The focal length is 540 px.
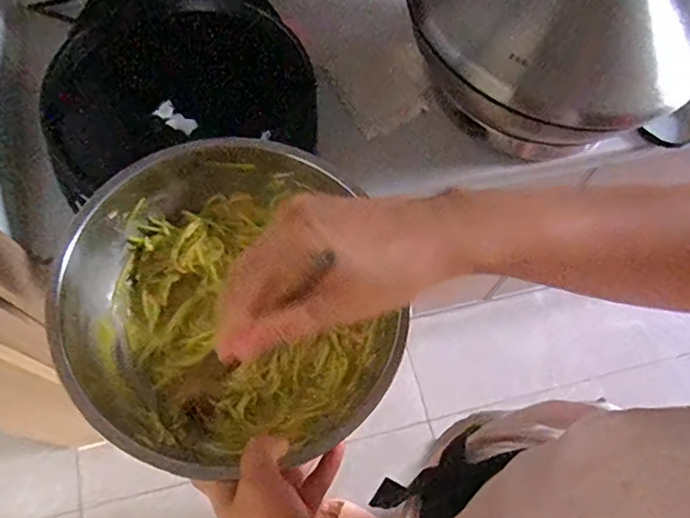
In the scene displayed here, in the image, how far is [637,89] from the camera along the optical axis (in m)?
0.533

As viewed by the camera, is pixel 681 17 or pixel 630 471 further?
pixel 681 17

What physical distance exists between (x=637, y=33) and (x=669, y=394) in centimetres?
100.3

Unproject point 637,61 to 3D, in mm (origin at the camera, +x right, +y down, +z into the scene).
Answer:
(285, -192, 531)

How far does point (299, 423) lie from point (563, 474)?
18.4cm

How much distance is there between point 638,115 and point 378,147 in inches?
11.24

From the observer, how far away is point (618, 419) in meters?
0.278

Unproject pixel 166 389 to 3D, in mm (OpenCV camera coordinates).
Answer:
(-135, 99, 413)

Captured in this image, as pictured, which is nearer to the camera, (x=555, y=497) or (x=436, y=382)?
(x=555, y=497)

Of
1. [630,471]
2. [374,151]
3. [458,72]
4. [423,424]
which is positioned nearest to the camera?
[630,471]

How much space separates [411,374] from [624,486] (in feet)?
3.535

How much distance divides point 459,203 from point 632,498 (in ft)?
0.505

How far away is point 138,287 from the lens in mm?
433

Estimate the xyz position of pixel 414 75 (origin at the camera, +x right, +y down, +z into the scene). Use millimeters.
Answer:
(87, -229, 679)

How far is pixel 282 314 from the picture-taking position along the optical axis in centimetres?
25.8

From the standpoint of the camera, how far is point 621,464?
256 millimetres

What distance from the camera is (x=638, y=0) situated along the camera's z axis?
510 mm

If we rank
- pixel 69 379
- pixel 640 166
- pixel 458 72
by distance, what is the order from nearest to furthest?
1. pixel 69 379
2. pixel 458 72
3. pixel 640 166

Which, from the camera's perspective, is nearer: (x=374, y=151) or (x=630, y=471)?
(x=630, y=471)

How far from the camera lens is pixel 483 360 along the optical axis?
1322mm

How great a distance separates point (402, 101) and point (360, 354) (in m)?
0.381

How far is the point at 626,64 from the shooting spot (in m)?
0.524

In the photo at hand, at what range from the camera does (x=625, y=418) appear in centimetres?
27.4
